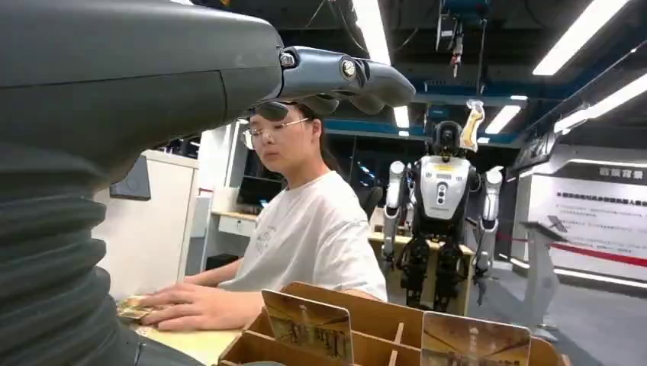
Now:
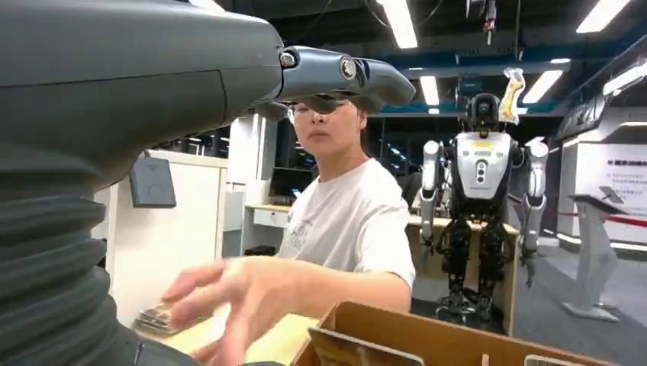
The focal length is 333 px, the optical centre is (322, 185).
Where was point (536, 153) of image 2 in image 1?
[491, 180]
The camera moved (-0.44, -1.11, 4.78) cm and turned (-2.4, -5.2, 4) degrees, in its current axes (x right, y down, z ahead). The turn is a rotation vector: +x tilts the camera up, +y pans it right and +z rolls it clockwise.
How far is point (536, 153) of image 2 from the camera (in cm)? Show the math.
Same point in image 1: (491, 180)
Lens distortion: small
With the camera's turn undone = (491, 180) rotated by (2.4, 5.2, -4) degrees = (530, 152)
Parallax in x = 530 - 536 = -6 px, too small to triangulate
Depth by eye ≈ 174.9 cm
